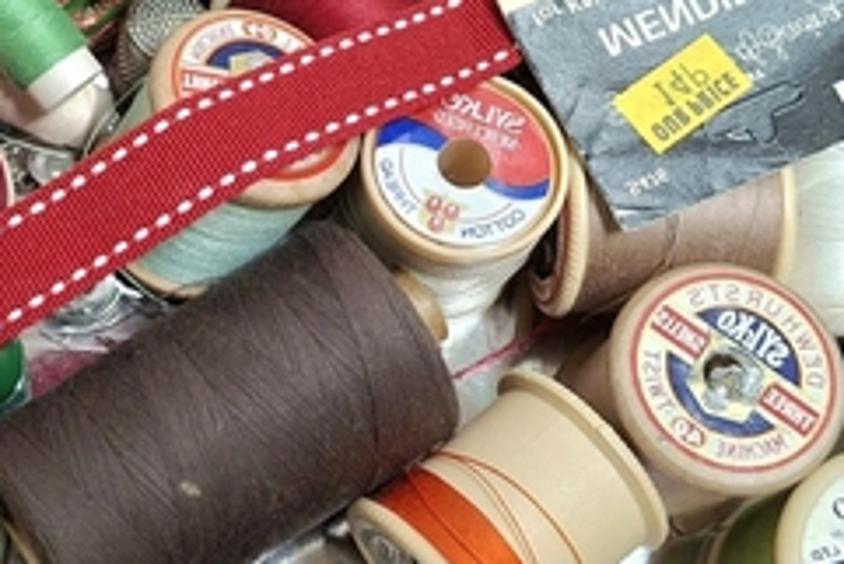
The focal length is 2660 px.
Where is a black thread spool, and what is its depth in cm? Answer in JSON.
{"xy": [229, 422], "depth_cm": 33.5}
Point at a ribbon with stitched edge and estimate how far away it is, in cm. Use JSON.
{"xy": [243, 120], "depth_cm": 34.2}
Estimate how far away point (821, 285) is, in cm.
35.6
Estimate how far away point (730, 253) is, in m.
0.355
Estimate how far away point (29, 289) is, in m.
0.340
